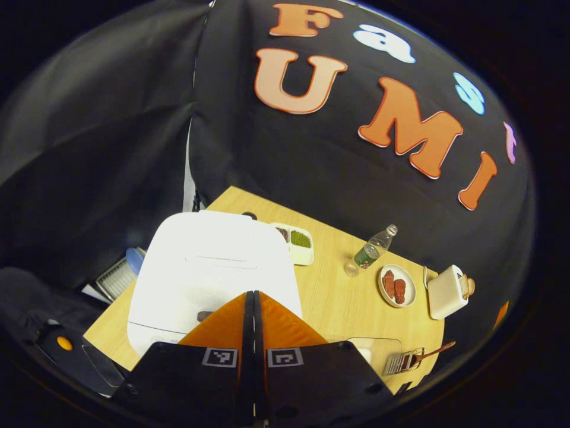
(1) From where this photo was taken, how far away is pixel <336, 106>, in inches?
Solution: 22
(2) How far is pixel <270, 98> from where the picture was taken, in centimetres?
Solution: 61
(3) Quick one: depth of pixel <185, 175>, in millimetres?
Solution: 985
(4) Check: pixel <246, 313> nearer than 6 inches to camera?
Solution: Yes.
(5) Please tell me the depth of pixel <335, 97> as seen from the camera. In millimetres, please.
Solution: 532
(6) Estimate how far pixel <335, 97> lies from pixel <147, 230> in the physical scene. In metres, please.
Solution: 1.13
